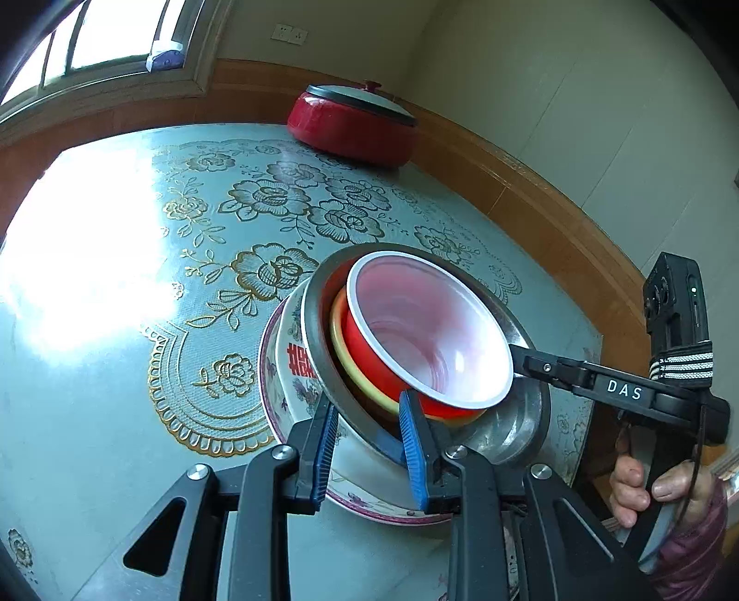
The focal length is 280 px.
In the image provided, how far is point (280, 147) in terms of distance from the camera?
0.496 meters

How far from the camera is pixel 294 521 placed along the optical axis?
0.420 ft

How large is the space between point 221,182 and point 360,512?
0.414m

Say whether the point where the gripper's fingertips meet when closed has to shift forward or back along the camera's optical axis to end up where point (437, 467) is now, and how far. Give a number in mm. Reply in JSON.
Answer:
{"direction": "back", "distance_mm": 56}

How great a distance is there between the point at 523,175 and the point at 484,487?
4.840ft

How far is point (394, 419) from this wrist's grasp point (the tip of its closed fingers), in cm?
1.7

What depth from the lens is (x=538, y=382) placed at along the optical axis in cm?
17.2

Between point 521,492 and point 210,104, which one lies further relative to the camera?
point 210,104

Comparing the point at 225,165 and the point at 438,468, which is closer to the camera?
the point at 438,468

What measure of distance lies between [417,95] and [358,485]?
6.194 ft

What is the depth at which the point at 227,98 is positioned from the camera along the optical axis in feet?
2.774

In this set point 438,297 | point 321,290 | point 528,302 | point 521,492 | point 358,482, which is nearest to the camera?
point 521,492

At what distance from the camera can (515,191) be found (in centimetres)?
115.9

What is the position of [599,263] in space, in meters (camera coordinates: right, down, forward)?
(1.062, -0.266, 0.953)

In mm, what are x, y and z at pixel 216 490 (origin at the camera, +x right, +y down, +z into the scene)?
(-43, 48, 62)

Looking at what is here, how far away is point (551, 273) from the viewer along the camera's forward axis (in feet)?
3.785

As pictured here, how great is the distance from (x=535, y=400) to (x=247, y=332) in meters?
0.212

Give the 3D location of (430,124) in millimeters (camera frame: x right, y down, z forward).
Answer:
(365, -1150, 1331)

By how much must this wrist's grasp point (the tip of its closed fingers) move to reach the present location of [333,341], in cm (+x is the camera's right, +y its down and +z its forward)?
(-1.6, -2.5, 0.6)

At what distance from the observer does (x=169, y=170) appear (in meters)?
0.308

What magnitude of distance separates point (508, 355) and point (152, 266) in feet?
0.978

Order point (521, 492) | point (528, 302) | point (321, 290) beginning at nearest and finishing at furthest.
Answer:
point (521, 492), point (321, 290), point (528, 302)

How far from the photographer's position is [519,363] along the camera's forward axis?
0.177m

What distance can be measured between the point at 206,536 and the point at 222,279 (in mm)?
216

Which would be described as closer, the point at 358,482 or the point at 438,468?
the point at 438,468

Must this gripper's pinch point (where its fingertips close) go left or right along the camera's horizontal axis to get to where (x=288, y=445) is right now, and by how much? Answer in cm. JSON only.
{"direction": "left", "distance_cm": 2.4}

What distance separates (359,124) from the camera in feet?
1.596
